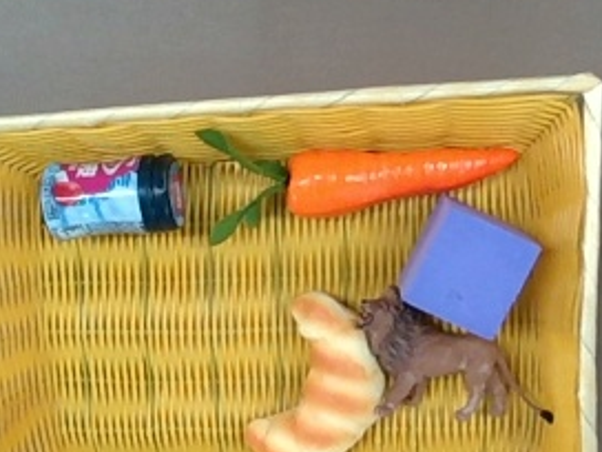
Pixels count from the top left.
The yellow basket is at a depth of 0.58 m.
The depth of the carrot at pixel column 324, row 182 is 0.52 m.
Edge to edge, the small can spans 0.04 m.
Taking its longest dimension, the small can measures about 0.08 m.
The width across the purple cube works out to 0.06 m.
